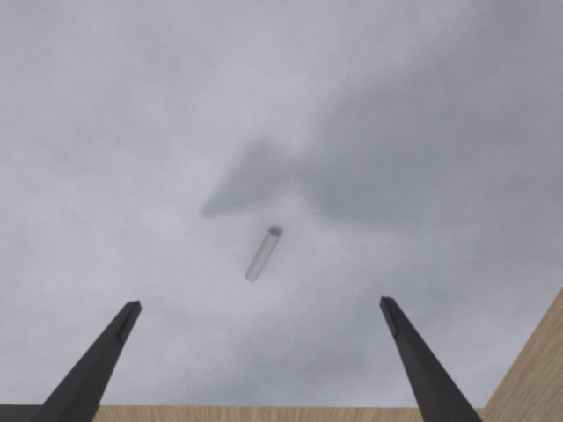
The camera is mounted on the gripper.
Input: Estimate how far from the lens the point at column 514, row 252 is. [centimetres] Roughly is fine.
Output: 18 cm
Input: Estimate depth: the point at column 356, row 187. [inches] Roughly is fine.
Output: 6 in
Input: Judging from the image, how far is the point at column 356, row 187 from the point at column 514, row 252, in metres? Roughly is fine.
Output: 0.11 m
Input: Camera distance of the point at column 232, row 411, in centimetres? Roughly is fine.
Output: 132 cm
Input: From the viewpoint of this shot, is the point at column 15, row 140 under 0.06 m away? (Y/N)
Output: N
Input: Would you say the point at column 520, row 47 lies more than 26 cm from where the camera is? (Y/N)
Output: N
